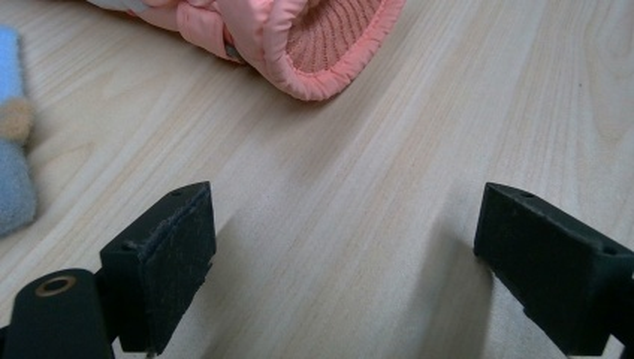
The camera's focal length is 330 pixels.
Input: The spot at pixel (278, 255) is how far from the camera (cm)?
Output: About 10.2 centimeters
Input: Need depth of the spot at pixel (211, 253) from the camera. Report lengths in cm.
Output: About 9.8 centimeters
Input: how much behind the spot at pixel (474, 171) is the spot at pixel (536, 66)
Report lengths in cm.
Output: About 2.4 centimeters
Input: camera to the spot at pixel (443, 243) distance pls
Report lengths in cm.
Output: About 10.4 centimeters
Input: Depth to the spot at pixel (573, 308), please. Report lengths in cm.
Output: About 6.3 centimeters
